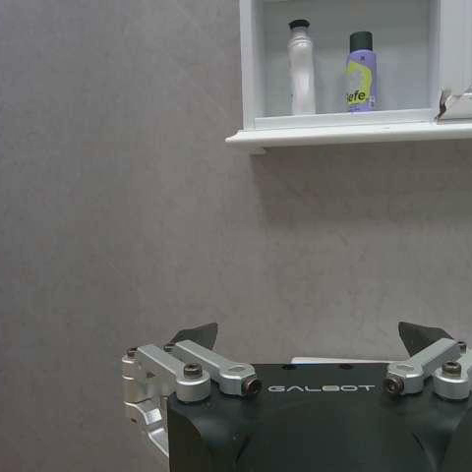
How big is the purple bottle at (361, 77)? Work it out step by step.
Actual size ~ 11.0 cm
Edges: (361, 31), (361, 111)
Apparent size = 111 - 31 = 80 px
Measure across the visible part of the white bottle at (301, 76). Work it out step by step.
Actual size ~ 13.5 cm
Edges: (298, 19), (304, 113)
Apparent size = sqrt((304 - 298)**2 + (113 - 19)**2) = 94 px
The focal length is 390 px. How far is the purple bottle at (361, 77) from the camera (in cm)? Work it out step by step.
Depth = focal length * actual size / apparent size = 390 * 11.0 / 80 = 53.6 cm
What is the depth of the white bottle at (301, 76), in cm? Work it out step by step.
Depth = focal length * actual size / apparent size = 390 * 13.5 / 94 = 56.0 cm
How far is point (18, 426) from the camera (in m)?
0.784
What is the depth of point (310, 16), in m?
0.637
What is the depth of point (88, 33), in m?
0.655
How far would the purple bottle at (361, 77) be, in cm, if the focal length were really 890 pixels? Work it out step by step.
Depth = focal length * actual size / apparent size = 890 * 11.0 / 80 = 122.4 cm
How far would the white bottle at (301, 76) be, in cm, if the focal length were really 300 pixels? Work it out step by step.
Depth = focal length * actual size / apparent size = 300 * 13.5 / 94 = 43.1 cm
